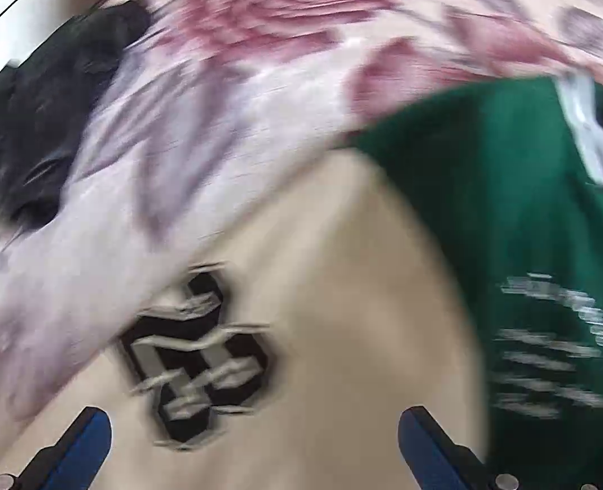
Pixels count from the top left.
camera to the cream sleeve at pixel (308, 488) distance pls
(in millimetres) Tell me briefly.
Close to 150mm.
Determine the additional camera distance of the surface at (190, 167) over the jacket at pixel (534, 274). (in millimetres) Tell me briefly.
About 123mm.
What is the Euclidean distance between the bed at pixel (280, 53) and the cream sleeve at pixel (308, 488)? (in millimetres) Tell me briefly.
Roughly 399mm.
